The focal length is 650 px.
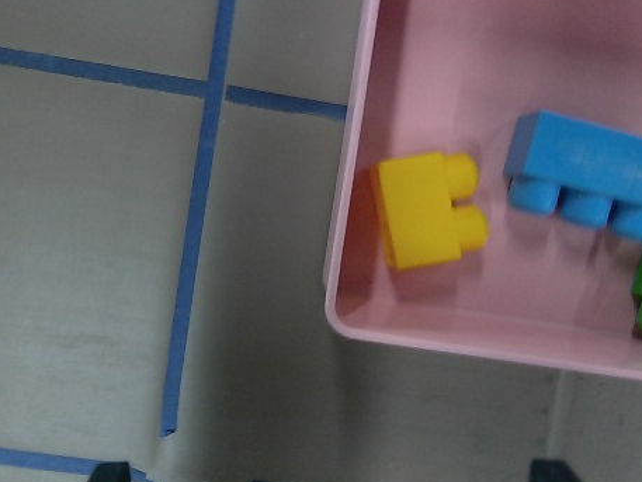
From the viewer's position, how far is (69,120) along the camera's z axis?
0.381m

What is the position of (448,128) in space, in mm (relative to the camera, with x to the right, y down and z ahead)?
(78, -69, 403)

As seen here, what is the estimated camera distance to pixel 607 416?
42.3cm

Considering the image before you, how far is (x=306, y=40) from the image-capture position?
39.3 cm

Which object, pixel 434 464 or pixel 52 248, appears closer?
pixel 52 248

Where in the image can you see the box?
(358, 203)

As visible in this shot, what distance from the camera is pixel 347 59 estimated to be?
39.7 centimetres

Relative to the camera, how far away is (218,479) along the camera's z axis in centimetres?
39.9

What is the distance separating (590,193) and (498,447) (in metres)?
0.166

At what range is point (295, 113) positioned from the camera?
0.395 meters

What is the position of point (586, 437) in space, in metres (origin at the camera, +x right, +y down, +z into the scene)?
(0.167, 0.124, 0.422)

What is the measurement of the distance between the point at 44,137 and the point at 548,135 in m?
0.293

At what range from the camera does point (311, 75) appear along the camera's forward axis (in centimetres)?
39.5

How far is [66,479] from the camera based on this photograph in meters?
0.389

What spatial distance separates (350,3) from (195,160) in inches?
5.27

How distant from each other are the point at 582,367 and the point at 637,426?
0.151m

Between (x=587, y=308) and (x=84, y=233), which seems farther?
(x=587, y=308)
